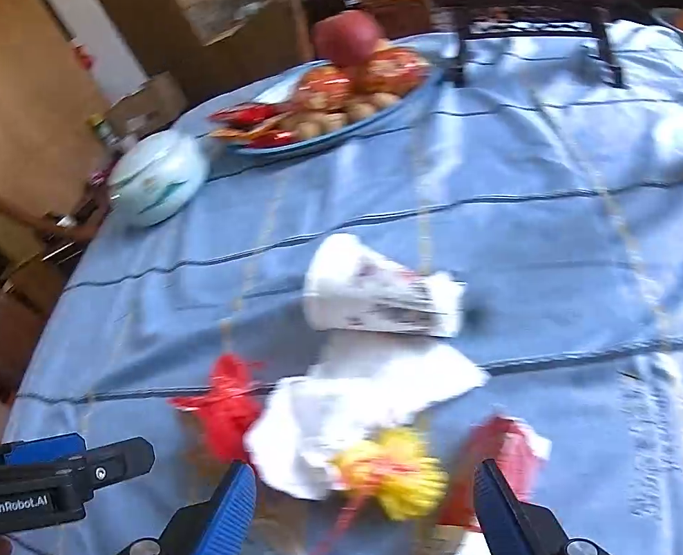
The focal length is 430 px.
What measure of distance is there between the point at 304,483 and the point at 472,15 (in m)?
0.559

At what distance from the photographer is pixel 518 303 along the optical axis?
0.263 meters

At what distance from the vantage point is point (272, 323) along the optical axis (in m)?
0.321

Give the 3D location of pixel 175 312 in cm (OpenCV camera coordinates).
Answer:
(-15.7, 2.9, 38.2)

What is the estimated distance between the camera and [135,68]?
209.0cm

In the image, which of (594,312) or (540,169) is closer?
(594,312)

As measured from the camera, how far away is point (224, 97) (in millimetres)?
765

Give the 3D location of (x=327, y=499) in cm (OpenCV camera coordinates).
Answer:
(-0.9, 12.5, 21.9)

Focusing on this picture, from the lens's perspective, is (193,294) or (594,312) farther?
(193,294)

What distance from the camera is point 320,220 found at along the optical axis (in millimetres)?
392

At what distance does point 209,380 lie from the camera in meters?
0.312

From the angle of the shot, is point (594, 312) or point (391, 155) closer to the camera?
point (594, 312)

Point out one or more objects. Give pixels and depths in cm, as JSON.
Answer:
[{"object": "yellow wrapper", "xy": [399, 477], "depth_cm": 18.1}, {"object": "pale lidded bowl", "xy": [156, 172], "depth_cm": 47.3}, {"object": "red wrapper", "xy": [225, 400], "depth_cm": 24.6}, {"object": "tipped white paper cup", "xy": [378, 297], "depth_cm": 23.1}]

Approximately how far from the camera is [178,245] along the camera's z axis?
18.22 inches

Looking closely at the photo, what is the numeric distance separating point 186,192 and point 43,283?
189.5cm

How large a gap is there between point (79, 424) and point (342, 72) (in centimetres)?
48.5

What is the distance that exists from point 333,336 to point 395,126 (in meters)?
0.295

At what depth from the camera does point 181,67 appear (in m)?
2.113
